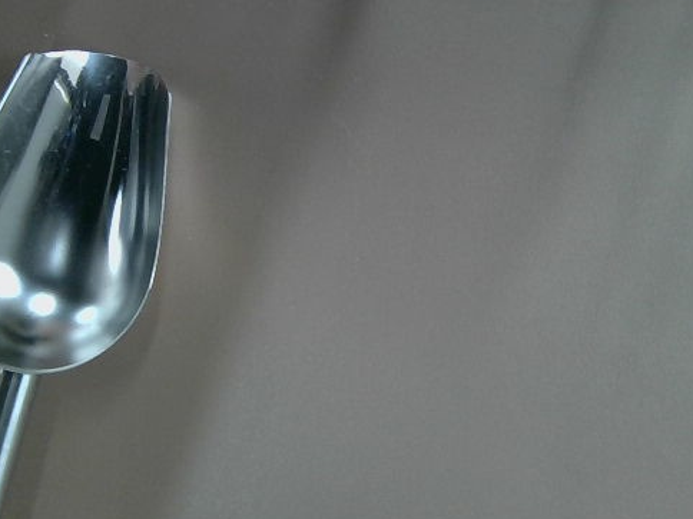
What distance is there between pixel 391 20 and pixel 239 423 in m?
0.206

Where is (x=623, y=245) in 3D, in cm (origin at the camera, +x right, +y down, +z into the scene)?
(12.9, -0.7, 31.7)

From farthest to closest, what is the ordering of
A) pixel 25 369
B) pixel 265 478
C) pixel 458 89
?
pixel 265 478
pixel 458 89
pixel 25 369

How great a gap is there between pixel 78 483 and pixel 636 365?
27.7cm

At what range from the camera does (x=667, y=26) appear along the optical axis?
1.003 ft

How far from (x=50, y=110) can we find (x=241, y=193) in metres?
0.093

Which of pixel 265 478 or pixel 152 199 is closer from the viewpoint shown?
pixel 152 199

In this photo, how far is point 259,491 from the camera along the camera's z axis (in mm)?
330

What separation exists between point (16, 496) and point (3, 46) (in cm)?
22.3

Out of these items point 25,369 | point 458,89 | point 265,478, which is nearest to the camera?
point 25,369

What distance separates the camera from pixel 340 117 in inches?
12.19

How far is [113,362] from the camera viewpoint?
322 mm

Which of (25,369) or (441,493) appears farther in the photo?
(441,493)

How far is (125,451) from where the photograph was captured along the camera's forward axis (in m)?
0.327

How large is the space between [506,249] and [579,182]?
0.150ft

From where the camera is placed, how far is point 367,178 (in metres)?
0.313

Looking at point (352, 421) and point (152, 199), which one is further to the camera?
point (352, 421)

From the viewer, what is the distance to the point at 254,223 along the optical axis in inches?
12.40

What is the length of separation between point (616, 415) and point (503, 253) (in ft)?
0.310

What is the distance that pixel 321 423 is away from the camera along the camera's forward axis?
1.069 ft

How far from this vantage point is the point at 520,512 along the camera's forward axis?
33.1 cm

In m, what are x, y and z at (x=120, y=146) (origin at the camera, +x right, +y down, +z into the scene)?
(-0.103, -0.051, 0.294)

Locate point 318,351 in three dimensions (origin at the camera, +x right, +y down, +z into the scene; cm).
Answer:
(-1.4, 4.4, 32.2)
